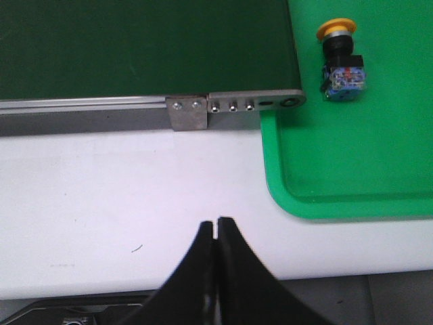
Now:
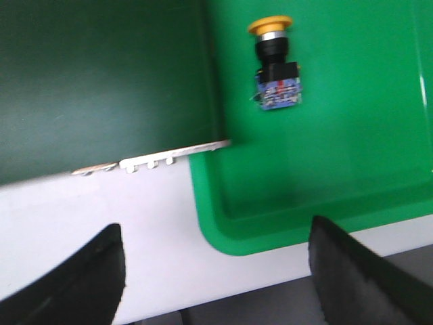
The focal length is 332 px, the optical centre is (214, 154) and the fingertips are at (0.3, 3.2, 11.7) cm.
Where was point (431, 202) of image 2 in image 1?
out of view
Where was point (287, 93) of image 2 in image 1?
[353, 78]
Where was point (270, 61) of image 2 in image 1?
[337, 54]
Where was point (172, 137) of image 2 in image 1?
[255, 79]
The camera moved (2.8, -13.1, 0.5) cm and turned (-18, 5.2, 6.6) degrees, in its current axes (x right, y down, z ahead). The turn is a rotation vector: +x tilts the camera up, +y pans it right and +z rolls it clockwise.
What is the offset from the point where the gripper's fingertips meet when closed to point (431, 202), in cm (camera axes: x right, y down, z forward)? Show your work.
Same point in image 1: out of view, so can't triangulate
Estimated depth ≈ 30.3 cm
Right of the camera ≈ 19.6 cm
Down from the camera ≈ 4.3 cm
From the fingertips = (right, down, depth) - fingertips = (19.6, 4.3, 30.3) - (0.3, 3.2, 11.7) = (19.3, 1.1, 18.6) cm
Between the fingers? no
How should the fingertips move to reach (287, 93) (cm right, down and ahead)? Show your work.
Same point in image 1: (353, 78)
Lens distortion: small
Without the rotation = (353, 78) rotated by (18, -5.2, -6.6) degrees = (318, -56)
Parallax in y = -56 - 93 = -149 px
Pixels from centre = -56 - 154 = -210 px
Depth = (focal length * move down - pixels from centre * move ahead) / parallax = (332 * (-13.1) - (-210) * 0.5) / (-149) = (-4349.2 - (-105)) / (-149) = -4244.2 / (-149) = 28.5 cm
Right of the camera = (x - centre x) * depth / focal length = (287 - 214) * 28.5 / 332 = 6.3 cm
Down from the camera = (y - centre y) * depth / focal length = (93 - 154) * 28.5 / 332 = -5.2 cm
From the fingertips = (right, down, depth) - fingertips = (6.3, -5.2, 28.5) - (0.3, 3.2, 11.7) = (6.0, -8.4, 16.8) cm
Between the fingers? no
